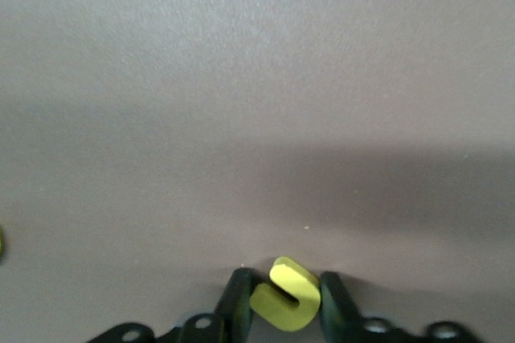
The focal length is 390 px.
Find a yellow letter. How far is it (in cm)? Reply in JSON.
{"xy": [286, 294], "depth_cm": 15.7}
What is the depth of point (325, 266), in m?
0.154
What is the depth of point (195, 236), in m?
0.156
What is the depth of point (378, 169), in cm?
14.7
